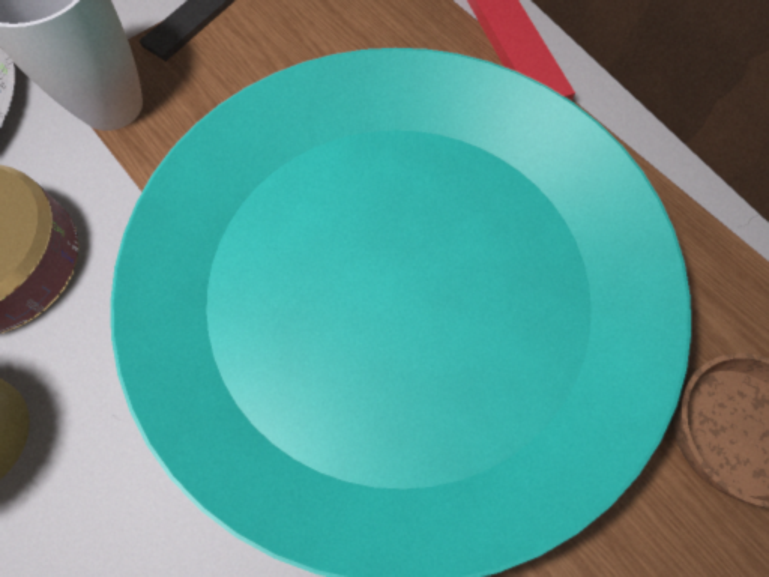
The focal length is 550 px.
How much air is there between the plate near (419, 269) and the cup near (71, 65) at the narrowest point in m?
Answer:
0.05
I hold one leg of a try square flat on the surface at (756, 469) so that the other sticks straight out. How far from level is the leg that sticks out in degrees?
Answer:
90
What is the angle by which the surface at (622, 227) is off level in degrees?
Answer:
37
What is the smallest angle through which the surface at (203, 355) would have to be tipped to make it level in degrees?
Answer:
36
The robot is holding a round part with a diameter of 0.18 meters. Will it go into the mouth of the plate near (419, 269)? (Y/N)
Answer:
Y.
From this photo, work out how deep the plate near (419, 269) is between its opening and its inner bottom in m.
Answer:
0.03
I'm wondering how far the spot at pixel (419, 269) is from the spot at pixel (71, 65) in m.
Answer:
0.20
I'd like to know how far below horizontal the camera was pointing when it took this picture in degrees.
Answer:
68
